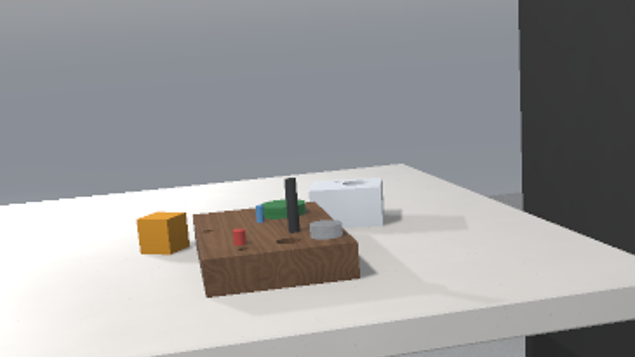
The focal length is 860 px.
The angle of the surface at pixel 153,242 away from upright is 0 deg.
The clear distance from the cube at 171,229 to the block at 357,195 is 13 cm.
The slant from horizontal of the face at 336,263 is 90 deg.
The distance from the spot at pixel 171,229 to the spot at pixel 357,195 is 20 cm.
